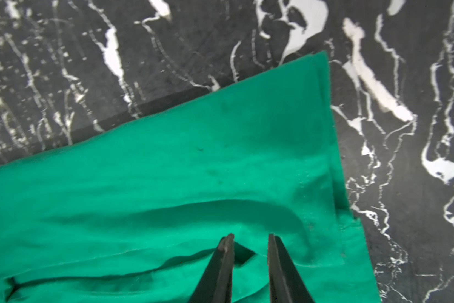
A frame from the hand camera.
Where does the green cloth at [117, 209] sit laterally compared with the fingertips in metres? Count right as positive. -0.115
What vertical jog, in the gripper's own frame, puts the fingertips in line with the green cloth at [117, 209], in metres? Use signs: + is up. -0.031
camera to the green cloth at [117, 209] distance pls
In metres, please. 0.157
